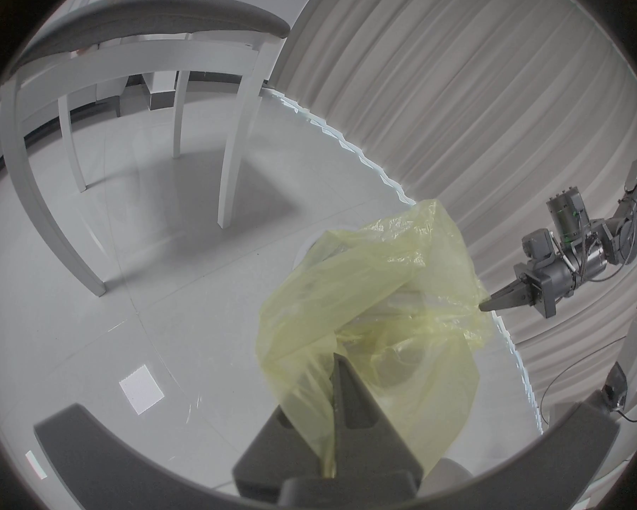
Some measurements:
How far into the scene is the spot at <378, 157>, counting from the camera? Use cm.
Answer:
125.5 cm.
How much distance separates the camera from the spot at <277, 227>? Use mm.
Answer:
537 mm.
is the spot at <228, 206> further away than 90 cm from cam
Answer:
No.
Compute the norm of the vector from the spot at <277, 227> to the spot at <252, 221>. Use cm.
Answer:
7.6 cm.
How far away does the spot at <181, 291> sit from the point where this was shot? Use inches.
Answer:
12.7 in.
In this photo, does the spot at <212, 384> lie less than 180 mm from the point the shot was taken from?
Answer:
No.
